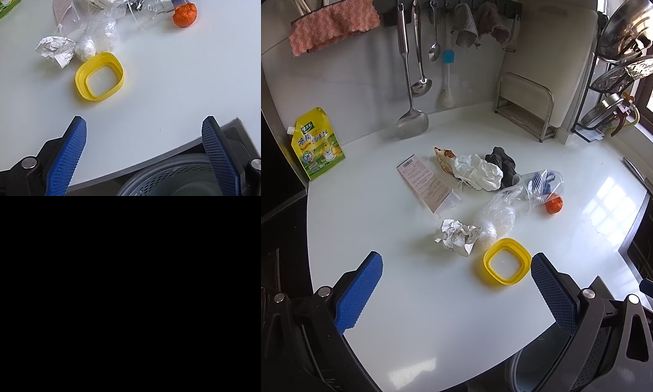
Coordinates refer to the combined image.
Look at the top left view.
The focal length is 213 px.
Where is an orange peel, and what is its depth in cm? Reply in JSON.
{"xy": [185, 15], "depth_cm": 30.9}
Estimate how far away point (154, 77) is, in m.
0.297
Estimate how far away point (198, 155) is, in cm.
28.5
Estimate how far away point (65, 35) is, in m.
0.405
